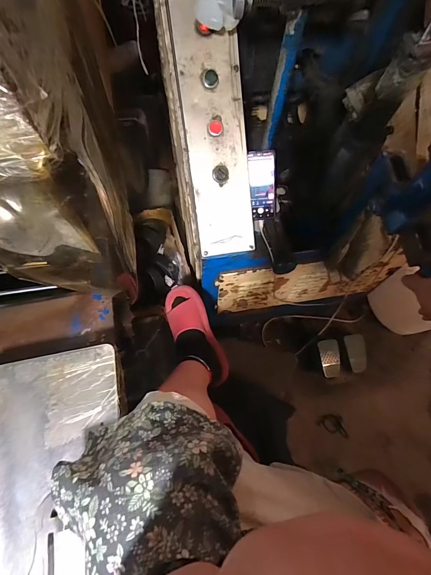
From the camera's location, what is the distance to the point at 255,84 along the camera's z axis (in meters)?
0.823

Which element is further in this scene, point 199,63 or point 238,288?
point 238,288

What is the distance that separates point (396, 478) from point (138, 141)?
1670 millimetres

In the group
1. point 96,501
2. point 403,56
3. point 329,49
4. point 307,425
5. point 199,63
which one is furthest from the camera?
point 307,425

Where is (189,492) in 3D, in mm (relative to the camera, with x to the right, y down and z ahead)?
(-27, 217, 329)

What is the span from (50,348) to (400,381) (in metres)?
1.276

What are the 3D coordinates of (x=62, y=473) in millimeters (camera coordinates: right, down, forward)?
(-176, 214, 357)

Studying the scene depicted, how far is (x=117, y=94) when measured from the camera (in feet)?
4.114

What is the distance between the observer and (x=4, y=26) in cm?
25.2

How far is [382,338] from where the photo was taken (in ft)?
4.184

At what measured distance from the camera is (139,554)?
0.287 meters

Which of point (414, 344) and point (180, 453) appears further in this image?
point (414, 344)

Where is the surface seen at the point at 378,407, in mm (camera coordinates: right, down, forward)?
(640, 473, 1221)

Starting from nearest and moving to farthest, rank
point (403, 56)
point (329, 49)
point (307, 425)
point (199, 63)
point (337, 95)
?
point (403, 56), point (199, 63), point (337, 95), point (329, 49), point (307, 425)

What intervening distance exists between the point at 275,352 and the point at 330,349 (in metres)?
0.224

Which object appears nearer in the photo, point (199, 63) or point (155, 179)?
point (199, 63)

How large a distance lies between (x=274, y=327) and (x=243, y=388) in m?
0.482

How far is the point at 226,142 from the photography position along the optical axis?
0.662 meters

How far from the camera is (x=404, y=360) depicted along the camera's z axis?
1272 mm

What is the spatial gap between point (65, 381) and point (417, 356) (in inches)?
52.40

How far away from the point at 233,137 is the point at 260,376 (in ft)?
3.121

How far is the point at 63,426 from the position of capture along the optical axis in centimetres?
45.6

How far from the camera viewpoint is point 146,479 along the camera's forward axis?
315mm
